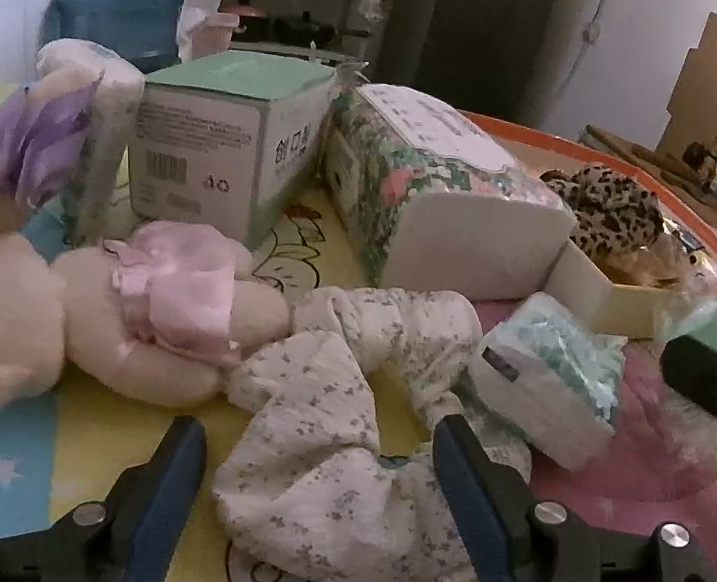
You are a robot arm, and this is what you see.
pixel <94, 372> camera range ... 10.6 centimeters
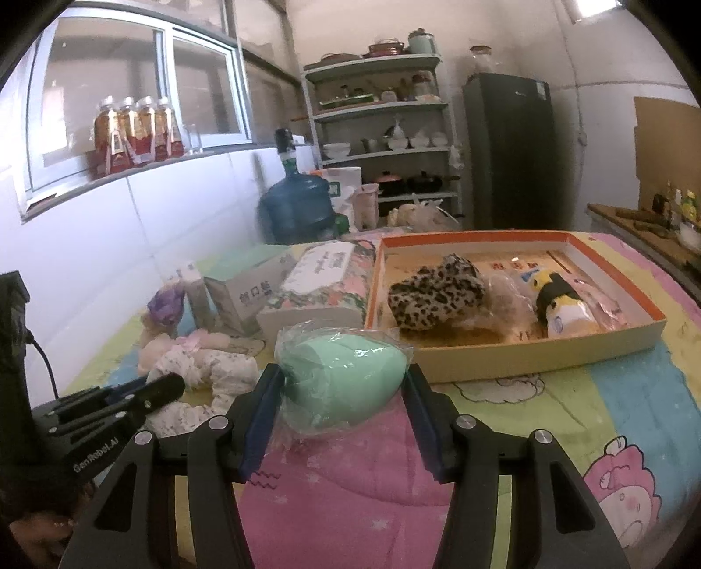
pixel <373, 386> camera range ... 9.5 centimeters
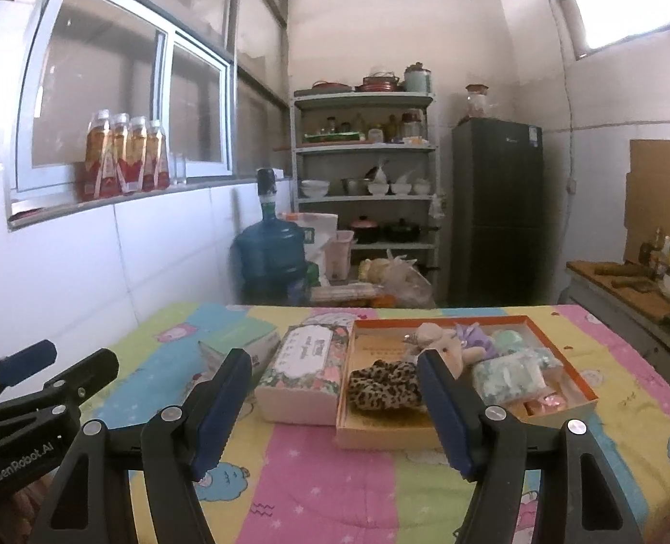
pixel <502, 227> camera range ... 173.9 centimeters
